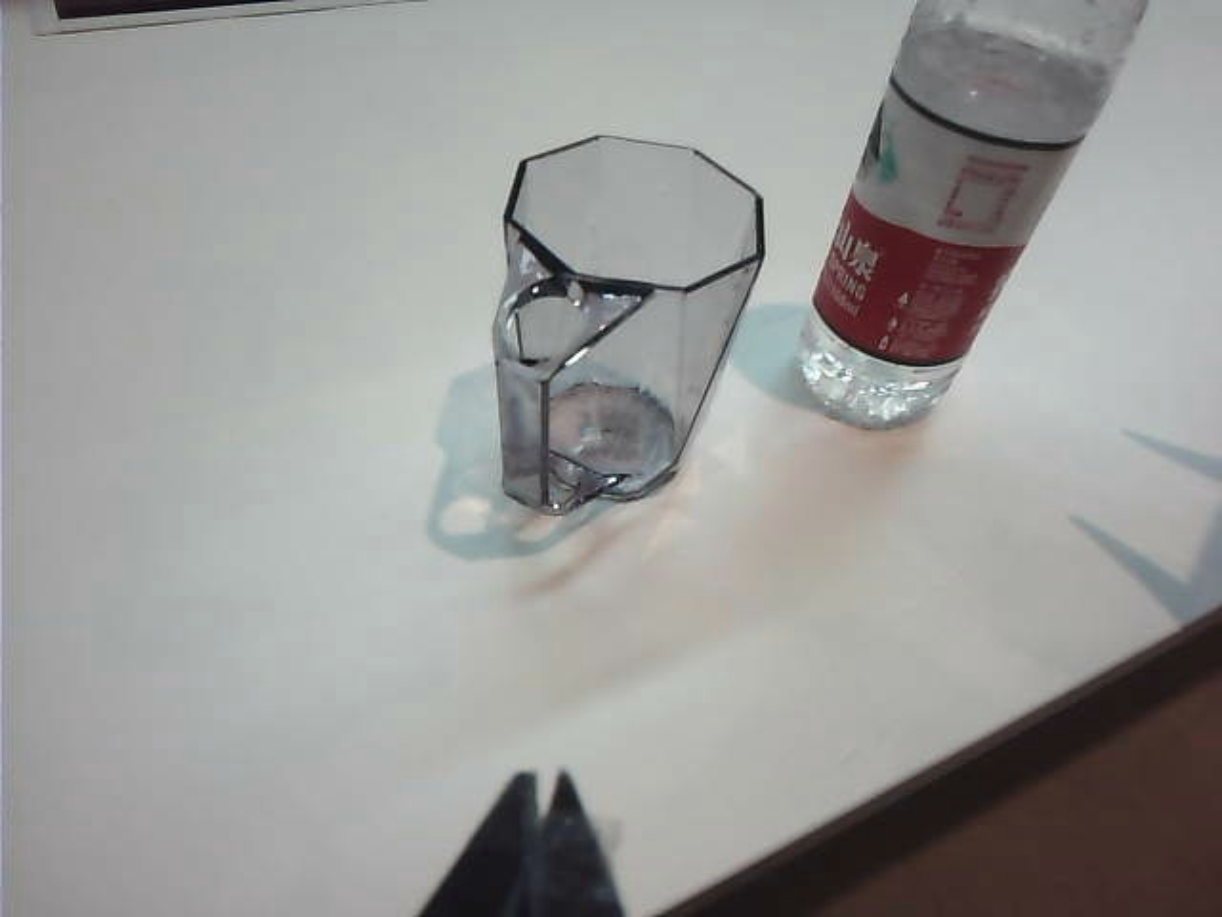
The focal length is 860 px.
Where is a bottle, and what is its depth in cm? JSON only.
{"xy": [999, 86], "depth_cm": 25.9}
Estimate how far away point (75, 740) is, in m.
0.241
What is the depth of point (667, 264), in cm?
30.0
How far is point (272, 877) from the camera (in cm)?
22.5
